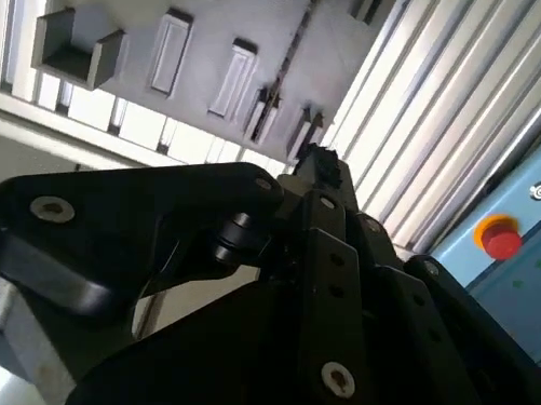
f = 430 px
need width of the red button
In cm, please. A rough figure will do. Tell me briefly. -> I'd say 3cm.
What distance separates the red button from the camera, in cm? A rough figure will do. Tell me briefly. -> Somewhere near 34cm.
